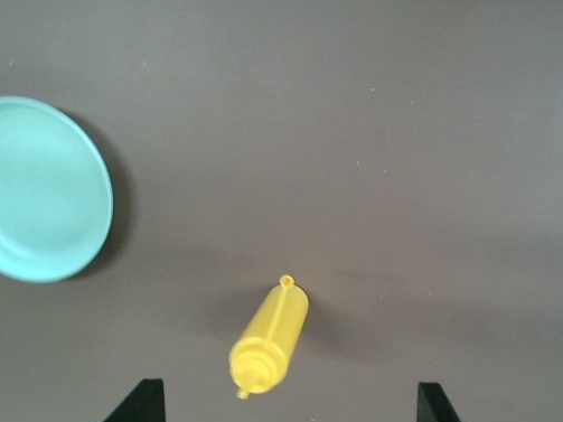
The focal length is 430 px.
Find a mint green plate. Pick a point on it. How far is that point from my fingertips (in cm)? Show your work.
Where the fingertips would meet: at (295, 392), depth ≈ 16.4 cm
Mint green plate: at (36, 179), depth ≈ 48.1 cm
Forward = object depth − fingertip depth = 48.1 − 16.4 = 31.7 cm
Right of the fingertips ≈ -31.1 cm
Down from the fingertips ≈ -12.1 cm
Straight-line distance = √(forward² + right² + down²) = √(31.7² + (-31.1)² + (-12.1)²) = 46.0 cm
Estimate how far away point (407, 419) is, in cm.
50.7
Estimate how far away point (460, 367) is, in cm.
48.5
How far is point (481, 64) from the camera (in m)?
0.41
